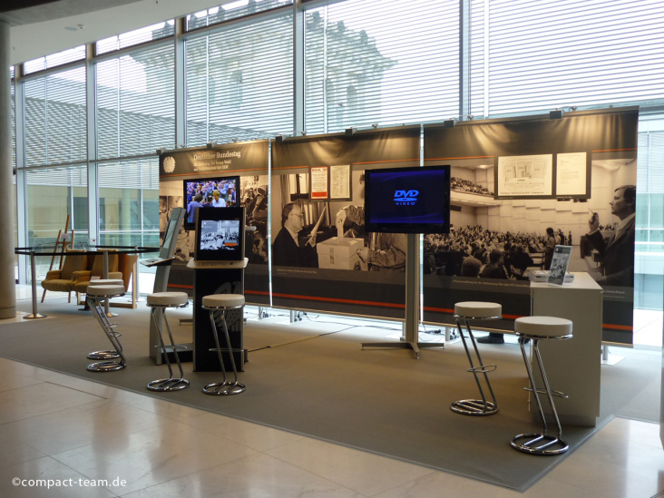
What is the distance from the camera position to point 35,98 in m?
13.1

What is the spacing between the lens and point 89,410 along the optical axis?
4.57 meters

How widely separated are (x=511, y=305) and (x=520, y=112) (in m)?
2.01

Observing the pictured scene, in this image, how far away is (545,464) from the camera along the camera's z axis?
349cm

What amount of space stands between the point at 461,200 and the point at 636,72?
2155mm

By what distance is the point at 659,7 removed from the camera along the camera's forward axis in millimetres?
6102

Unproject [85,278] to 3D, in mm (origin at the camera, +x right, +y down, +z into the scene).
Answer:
(-3764, 458, 9422)

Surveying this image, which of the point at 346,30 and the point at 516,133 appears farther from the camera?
the point at 346,30

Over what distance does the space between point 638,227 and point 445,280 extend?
6.65 feet

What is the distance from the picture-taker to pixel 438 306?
683 centimetres

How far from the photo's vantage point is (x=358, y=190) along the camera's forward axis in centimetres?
744

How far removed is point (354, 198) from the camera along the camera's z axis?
7477mm

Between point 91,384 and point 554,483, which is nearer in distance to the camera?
point 554,483

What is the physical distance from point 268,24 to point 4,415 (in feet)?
21.7

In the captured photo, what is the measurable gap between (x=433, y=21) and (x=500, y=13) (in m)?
0.85

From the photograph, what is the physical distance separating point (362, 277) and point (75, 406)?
3.66 meters

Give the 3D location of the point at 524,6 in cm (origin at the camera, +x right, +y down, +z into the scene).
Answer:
(214, -269, 685)

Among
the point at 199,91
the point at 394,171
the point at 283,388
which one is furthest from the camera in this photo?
the point at 199,91

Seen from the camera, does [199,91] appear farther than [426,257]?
Yes

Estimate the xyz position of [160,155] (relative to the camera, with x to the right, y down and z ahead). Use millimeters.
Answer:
(-2708, -1472, 9711)

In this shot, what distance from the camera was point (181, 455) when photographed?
3652mm

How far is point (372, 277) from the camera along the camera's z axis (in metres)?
7.30

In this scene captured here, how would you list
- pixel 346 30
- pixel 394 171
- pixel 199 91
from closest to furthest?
1. pixel 394 171
2. pixel 346 30
3. pixel 199 91
